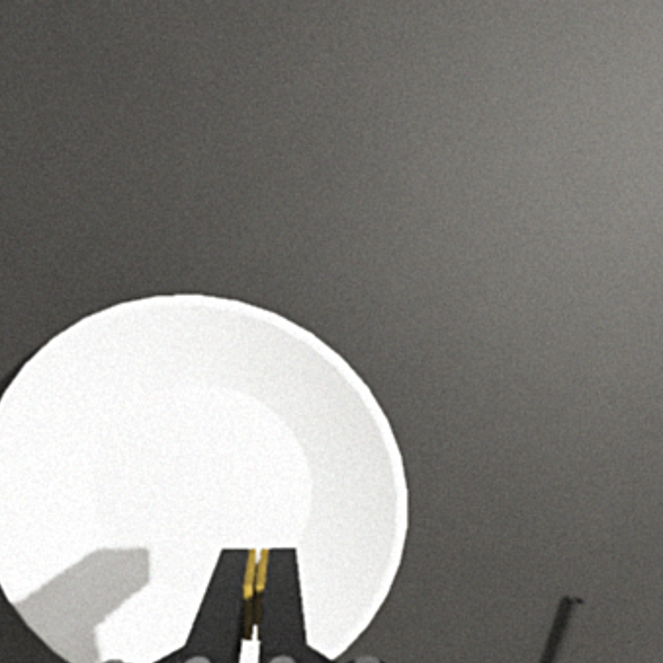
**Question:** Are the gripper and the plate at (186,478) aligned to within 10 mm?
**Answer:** No.

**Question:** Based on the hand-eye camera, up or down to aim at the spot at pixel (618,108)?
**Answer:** In the wrist camera image, pointing straight at the spot at pixel (618,108) requires the gripper to move up.

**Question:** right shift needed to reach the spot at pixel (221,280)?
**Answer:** No.

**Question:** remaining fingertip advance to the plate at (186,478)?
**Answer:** The remaining forward travel before the fingers are even with the plate at (186,478) is 71 mm.

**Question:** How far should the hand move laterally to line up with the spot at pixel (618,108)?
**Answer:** Measured left/right from the fingertips, the spot at pixel (618,108) sits 128 mm right.

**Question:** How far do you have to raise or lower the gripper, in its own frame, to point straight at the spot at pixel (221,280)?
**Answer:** The up/down move of the end effector in its own frame that lines it up with the spot at pixel (221,280) is 80 mm up.

